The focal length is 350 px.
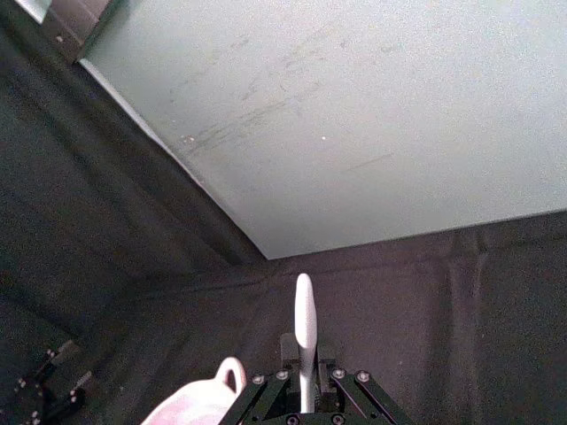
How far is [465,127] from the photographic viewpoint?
0.610m

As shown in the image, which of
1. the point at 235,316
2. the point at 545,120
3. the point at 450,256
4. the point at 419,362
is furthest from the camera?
the point at 545,120

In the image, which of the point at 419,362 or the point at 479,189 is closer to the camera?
the point at 419,362

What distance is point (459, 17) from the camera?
505 millimetres

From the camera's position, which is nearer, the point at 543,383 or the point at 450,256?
the point at 543,383

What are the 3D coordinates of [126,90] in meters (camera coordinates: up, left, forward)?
(0.304, 0.388, 0.858)

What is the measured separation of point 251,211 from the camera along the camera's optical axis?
3.285 feet

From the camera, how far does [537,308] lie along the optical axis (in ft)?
0.886

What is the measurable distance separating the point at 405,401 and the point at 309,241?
71.4cm

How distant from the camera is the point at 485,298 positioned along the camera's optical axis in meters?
0.300

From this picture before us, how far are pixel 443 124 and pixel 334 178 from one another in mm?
260

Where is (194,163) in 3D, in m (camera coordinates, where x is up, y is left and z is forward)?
(0.136, 0.242, 0.953)

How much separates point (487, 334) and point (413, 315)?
0.220 ft

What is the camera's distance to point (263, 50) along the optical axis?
2.136ft

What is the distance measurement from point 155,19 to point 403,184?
1.995ft

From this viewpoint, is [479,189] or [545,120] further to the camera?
[479,189]

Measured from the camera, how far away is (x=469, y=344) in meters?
0.282

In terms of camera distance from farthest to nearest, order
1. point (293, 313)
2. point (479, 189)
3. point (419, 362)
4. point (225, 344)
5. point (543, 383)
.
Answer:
point (479, 189)
point (225, 344)
point (293, 313)
point (419, 362)
point (543, 383)

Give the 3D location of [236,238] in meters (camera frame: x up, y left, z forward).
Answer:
(-0.075, 0.136, 1.037)

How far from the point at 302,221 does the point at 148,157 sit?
1.447 feet

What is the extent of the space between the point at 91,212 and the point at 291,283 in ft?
2.137

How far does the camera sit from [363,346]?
343 mm

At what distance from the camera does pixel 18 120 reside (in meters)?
0.787
